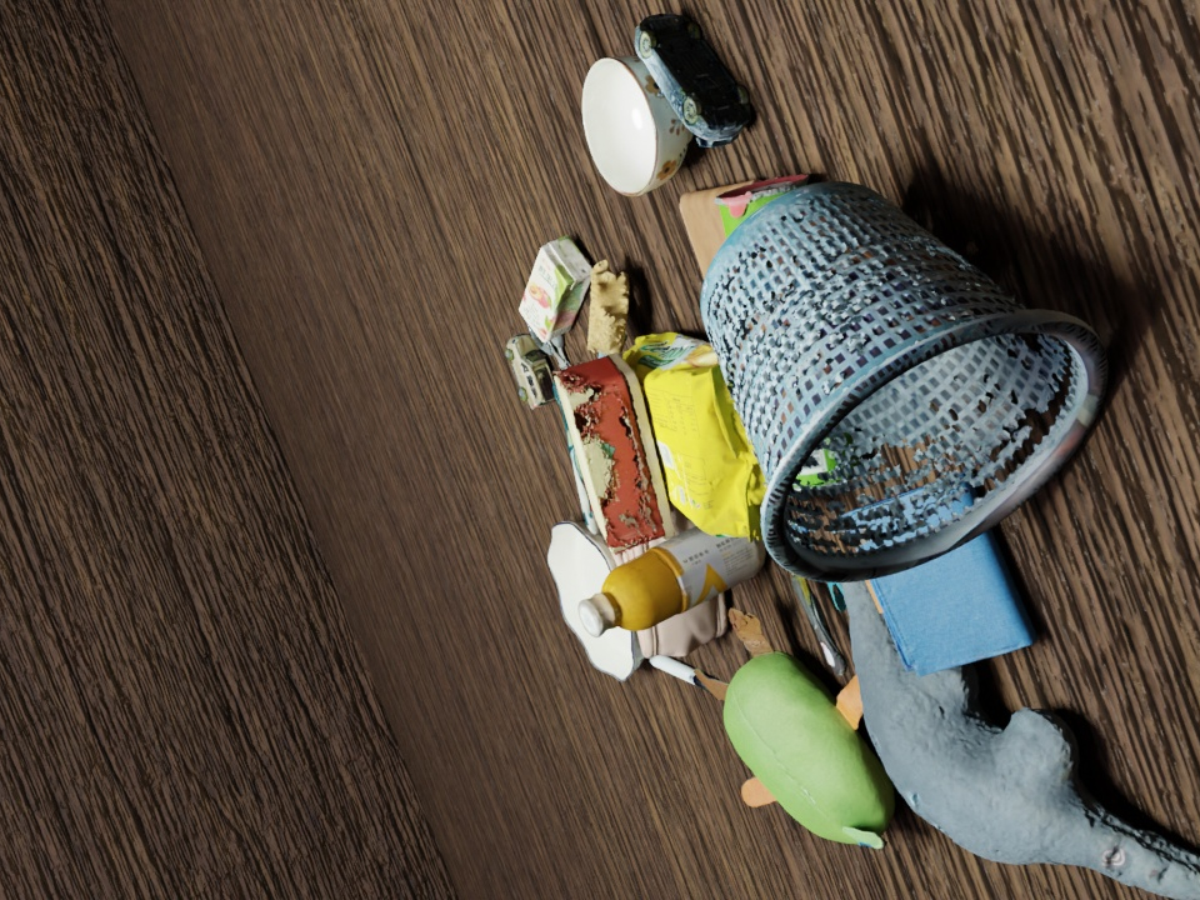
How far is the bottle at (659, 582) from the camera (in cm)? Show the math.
Opposite edges: (584, 631), (758, 543)
True span ≈ 18.2 cm
Span in the image = √((758 - 584)² + (631 - 543)²) = 195 px
Focal length ≈ 1150 px
Distance from the camera = focal length × true span / span in the image = 1150 × 18.2 / 195 = 107.3 cm
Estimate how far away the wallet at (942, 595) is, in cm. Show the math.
Opposite edges: (890, 636), (1015, 584)
True span ≈ 9.9 cm
Span in the image = √((1015 - 890)² + (636 - 584)²) = 135 px
Distance from the camera = focal length × true span / span in the image = 1150 × 9.9 / 135 = 84.3 cm
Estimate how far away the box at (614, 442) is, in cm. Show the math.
Opposite edges: (589, 361), (638, 548)
True span ≈ 17.6 cm
Span in the image = √((638 - 589)² + (548 - 361)²) = 193 px
Distance from the camera = focal length × true span / span in the image = 1150 × 17.6 / 193 = 104.9 cm
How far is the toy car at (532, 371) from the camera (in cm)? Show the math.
Opposite edges: (519, 334), (544, 405)
True span ≈ 8.9 cm
Span in the image = √((544 - 519)² + (405 - 334)²) = 75 px
Distance from the camera = focal length × true span / span in the image = 1150 × 8.9 / 75 = 136.5 cm
